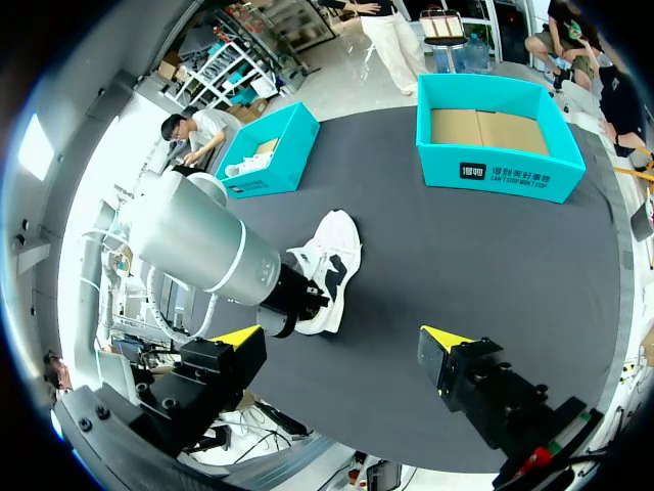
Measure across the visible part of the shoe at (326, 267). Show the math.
Physical size ~ 26.2 cm
Opposite edges: (322, 219), (332, 331)
Apparent size = sqrt((332 - 322)**2 + (331 - 219)**2) = 112 px
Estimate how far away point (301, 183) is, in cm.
65.8
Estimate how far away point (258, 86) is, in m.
2.503
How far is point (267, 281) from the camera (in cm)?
25.6
